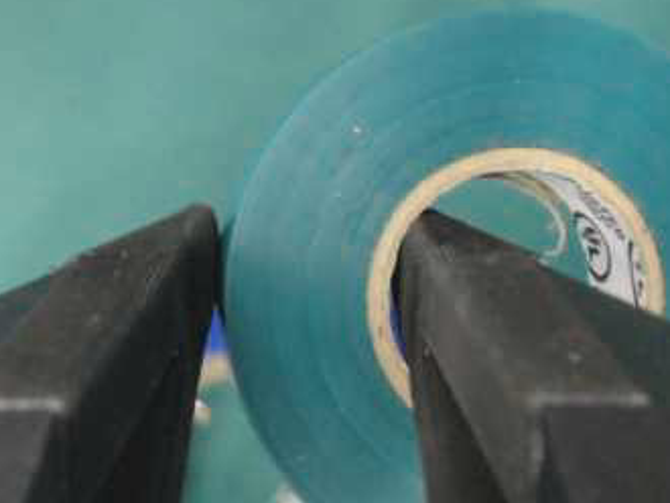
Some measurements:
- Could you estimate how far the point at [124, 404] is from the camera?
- 11.3 cm
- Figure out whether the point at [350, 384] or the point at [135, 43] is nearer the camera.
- The point at [350, 384]
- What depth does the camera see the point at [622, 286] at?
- 16.0 cm
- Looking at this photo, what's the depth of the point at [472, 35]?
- 15.0 cm
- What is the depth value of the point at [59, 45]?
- 21.7 cm
